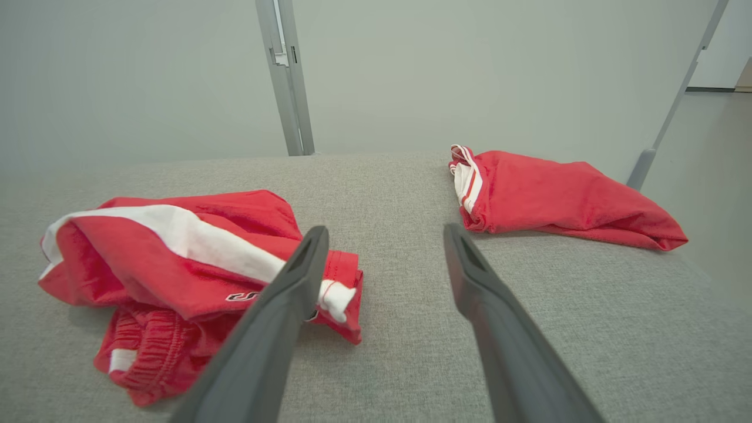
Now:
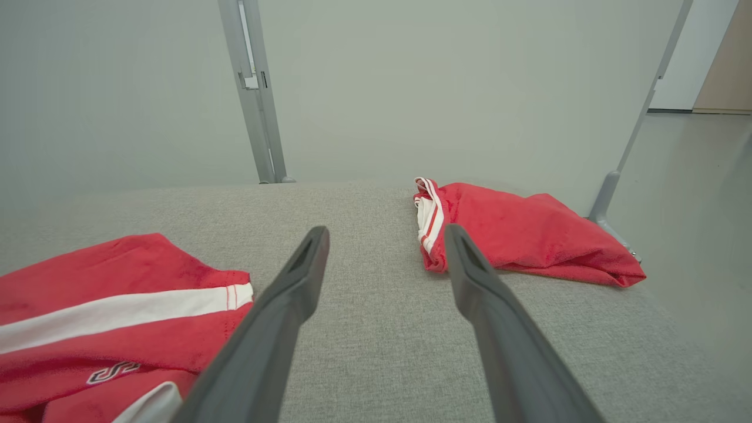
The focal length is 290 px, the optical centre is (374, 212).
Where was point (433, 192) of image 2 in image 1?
[469, 158]
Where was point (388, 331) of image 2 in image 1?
[432, 282]
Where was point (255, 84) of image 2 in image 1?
[285, 62]
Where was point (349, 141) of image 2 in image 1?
[377, 117]
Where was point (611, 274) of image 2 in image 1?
[652, 237]
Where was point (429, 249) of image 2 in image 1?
[470, 209]
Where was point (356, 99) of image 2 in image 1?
[385, 73]
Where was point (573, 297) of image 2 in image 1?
[613, 258]
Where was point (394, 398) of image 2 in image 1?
[442, 339]
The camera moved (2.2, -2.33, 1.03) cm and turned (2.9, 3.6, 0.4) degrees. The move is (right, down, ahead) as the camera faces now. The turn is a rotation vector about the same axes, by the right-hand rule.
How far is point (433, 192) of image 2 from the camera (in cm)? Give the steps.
Same point in image 1: (469, 158)
Lens distortion: small
With the camera's turn undone = (469, 158) rotated by (-2.9, -3.6, -0.4) degrees = (448, 173)
Shift in y = 173 - 192 = -19 px
Pixels from centre = 173 - 212 = -39 px
Depth = (focal length * move down - pixels from centre * move ahead) / shift = (290 * (-2.33) - (-39) * 1.03) / (-19) = (-675.7 - (-40.17)) / (-19) = -635.53 / (-19) = 33.4 cm
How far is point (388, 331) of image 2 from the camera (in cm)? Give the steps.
Same point in image 1: (432, 282)
Lens distortion: small
With the camera's turn undone = (432, 282) rotated by (-2.9, -3.6, -0.4) degrees = (414, 297)
Shift in y = 297 - 331 = -34 px
Pixels from centre = 297 - 212 = 85 px
Depth = (focal length * move down - pixels from centre * move ahead) / shift = (290 * (-2.33) - 85 * 1.03) / (-34) = (-675.7 - 87.55) / (-34) = -763.25 / (-34) = 22.4 cm
